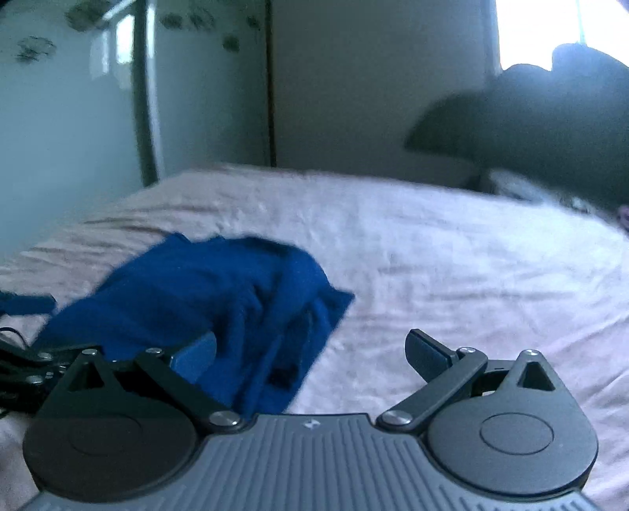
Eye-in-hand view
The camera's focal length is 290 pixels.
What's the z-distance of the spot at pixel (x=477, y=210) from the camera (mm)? 487
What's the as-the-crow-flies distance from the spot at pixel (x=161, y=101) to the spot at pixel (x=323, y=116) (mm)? 826
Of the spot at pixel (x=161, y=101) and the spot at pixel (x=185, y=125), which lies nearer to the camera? spot at pixel (x=161, y=101)
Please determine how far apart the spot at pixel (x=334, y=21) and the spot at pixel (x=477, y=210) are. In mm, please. 1299
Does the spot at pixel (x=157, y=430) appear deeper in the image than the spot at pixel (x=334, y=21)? nope
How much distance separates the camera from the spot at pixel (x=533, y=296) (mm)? 250
